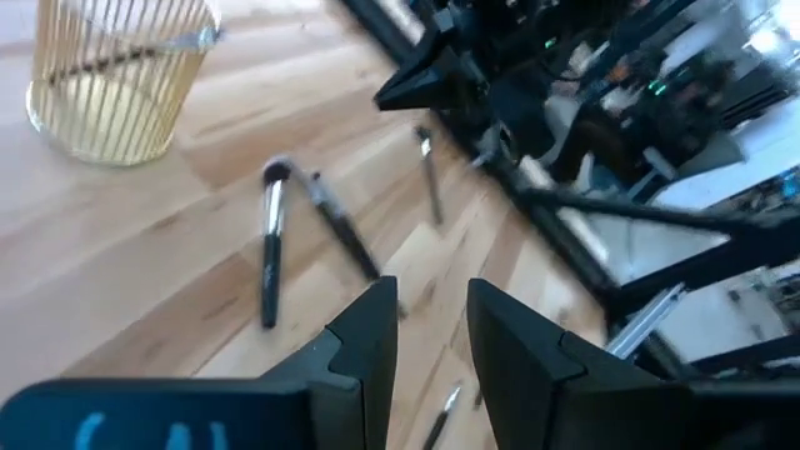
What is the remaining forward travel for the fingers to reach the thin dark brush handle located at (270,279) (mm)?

154 millimeters

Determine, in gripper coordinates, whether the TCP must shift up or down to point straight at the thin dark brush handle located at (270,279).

down

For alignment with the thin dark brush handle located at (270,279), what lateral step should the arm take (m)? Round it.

0.10 meters to the left

